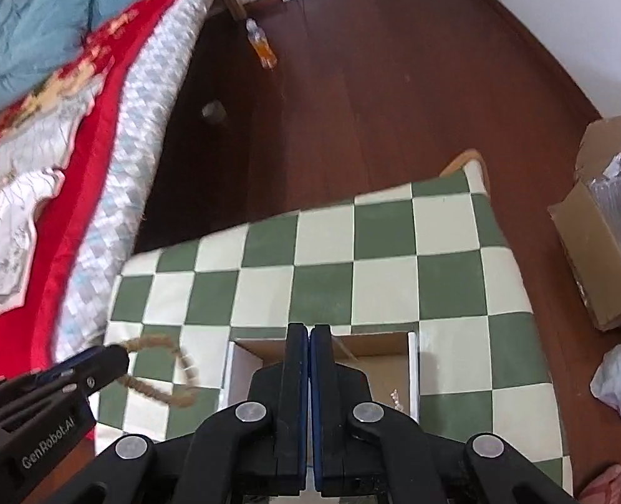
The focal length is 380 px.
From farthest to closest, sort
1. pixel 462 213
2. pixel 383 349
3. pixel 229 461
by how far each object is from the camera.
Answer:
1. pixel 462 213
2. pixel 383 349
3. pixel 229 461

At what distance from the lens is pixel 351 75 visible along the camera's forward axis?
1346 millimetres

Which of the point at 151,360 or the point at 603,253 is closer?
the point at 151,360

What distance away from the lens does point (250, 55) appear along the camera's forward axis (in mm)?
1660

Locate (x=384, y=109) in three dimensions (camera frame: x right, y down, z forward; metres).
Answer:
(0.247, -0.474, 1.205)

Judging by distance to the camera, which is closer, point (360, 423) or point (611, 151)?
point (360, 423)

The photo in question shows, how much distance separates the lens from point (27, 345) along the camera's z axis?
50.0 centimetres

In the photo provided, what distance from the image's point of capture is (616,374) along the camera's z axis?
1.825ft

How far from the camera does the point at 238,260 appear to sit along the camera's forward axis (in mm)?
518

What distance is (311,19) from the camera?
168.5cm

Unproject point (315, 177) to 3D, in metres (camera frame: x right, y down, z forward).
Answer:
(0.014, -0.224, 1.149)

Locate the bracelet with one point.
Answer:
(180,390)

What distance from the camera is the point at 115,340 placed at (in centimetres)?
52.1

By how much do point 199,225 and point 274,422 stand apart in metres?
1.181

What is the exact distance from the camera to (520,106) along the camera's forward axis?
1044mm

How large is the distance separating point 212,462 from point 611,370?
0.835m

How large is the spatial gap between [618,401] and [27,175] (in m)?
1.405

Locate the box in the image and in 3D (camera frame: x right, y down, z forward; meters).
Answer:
[414, 368], at (0.089, 0.101, 0.314)

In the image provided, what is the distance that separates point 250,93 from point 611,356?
5.006 feet
